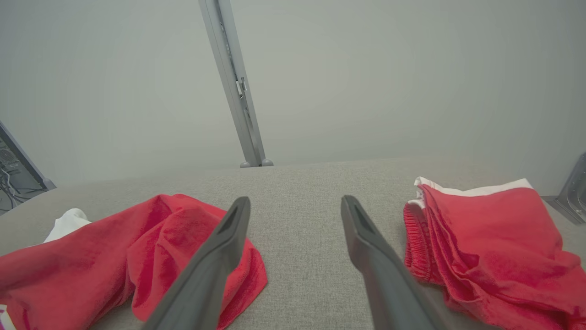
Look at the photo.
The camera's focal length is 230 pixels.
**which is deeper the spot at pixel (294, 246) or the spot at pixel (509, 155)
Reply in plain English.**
It's the spot at pixel (509, 155).

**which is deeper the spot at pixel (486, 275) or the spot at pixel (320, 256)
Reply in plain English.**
It's the spot at pixel (320, 256).

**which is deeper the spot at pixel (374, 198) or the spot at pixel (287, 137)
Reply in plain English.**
It's the spot at pixel (287, 137).

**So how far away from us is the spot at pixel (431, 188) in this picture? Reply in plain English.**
0.259 meters from the camera.

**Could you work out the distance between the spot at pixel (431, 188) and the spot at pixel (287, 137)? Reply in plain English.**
Around 0.522 meters.

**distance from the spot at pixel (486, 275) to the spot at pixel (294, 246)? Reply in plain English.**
About 0.176 meters, straight-line.

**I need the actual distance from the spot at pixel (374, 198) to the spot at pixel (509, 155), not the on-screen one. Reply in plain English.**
My estimate is 0.630 meters.

